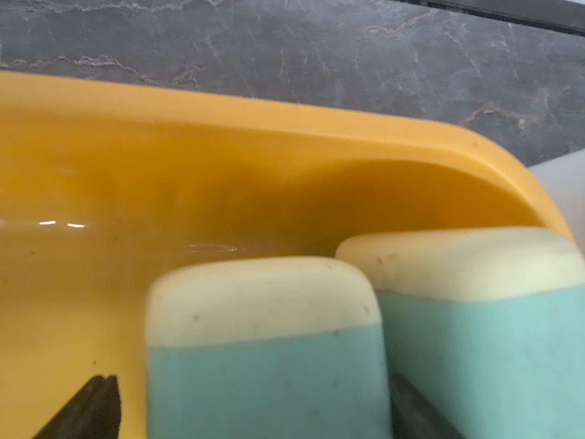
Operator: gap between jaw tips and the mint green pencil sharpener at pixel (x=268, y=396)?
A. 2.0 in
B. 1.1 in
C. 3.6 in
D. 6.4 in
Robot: B.
